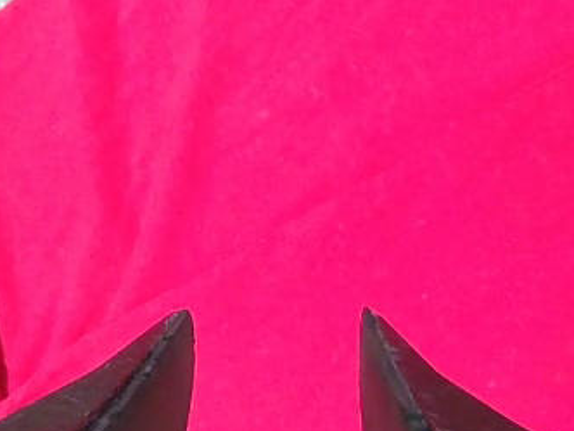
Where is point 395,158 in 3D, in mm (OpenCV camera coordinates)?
(42, -22, 267)

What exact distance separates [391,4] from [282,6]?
1.93 inches

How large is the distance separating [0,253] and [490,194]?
257mm

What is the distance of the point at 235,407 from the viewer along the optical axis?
0.975 feet

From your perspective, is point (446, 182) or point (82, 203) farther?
point (82, 203)

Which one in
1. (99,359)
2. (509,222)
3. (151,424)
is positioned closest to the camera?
(151,424)

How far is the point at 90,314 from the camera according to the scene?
33.6 centimetres

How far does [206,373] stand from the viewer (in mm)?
304

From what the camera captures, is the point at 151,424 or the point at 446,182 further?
the point at 446,182

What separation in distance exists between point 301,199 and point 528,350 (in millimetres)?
107

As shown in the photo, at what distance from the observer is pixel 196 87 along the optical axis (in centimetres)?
31.2

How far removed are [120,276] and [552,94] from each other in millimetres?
208

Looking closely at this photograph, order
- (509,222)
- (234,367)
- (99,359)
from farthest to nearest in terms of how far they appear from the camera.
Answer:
(99,359) → (234,367) → (509,222)

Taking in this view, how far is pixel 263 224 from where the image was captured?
29.3cm

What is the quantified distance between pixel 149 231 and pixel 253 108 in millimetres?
77

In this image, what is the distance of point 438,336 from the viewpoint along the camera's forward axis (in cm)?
25.7

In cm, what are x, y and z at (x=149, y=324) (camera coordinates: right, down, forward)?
(-6.5, 5.1, 31.8)

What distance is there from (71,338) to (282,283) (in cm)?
12.4

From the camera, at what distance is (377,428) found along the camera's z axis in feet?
0.36

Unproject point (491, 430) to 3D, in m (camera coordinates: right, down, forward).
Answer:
(0.025, 0.026, 0.082)

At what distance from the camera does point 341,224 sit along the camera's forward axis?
0.28m

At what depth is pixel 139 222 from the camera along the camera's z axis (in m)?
0.32

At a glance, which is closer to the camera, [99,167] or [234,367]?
[234,367]
